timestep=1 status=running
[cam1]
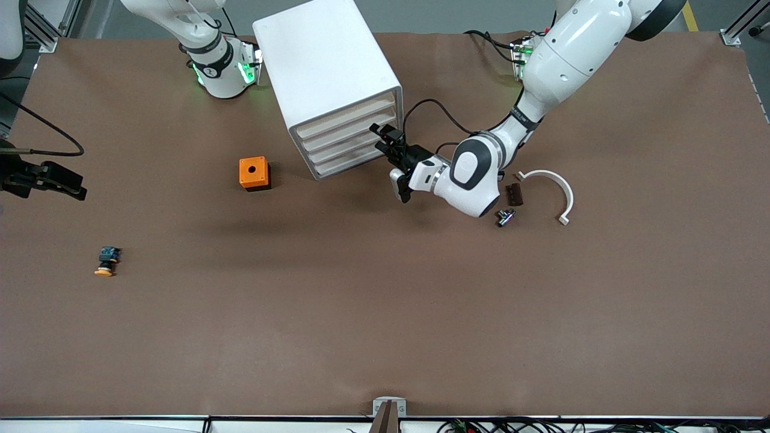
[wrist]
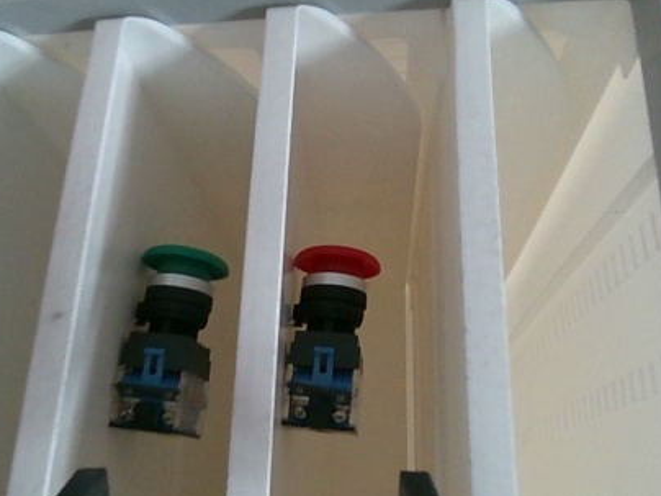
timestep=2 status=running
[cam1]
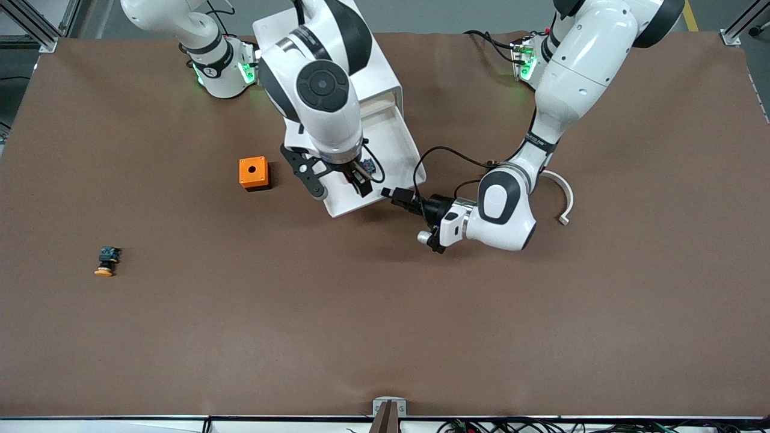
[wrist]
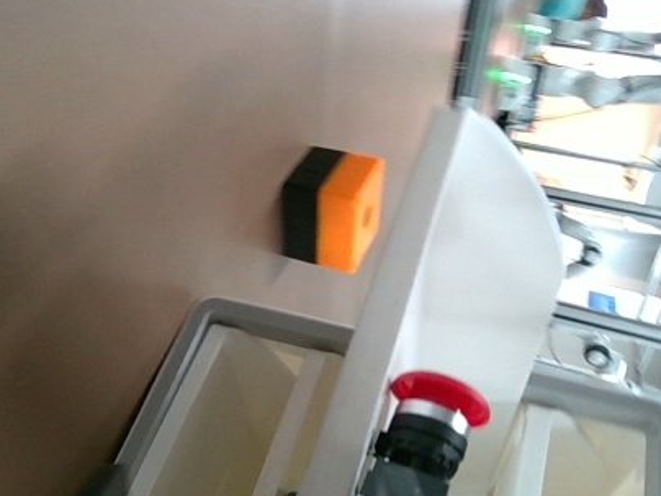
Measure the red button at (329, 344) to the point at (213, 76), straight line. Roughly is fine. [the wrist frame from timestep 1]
12 cm

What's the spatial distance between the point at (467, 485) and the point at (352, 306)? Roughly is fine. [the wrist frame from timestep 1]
11 cm

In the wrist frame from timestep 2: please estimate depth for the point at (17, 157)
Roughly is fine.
23 cm

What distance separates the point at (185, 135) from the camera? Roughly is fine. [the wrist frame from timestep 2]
35 cm

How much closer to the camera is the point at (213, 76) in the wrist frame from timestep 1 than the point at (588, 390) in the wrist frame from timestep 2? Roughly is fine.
9 cm

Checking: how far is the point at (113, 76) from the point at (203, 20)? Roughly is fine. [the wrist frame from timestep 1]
4 cm

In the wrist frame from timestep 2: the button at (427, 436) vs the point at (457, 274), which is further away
the point at (457, 274)

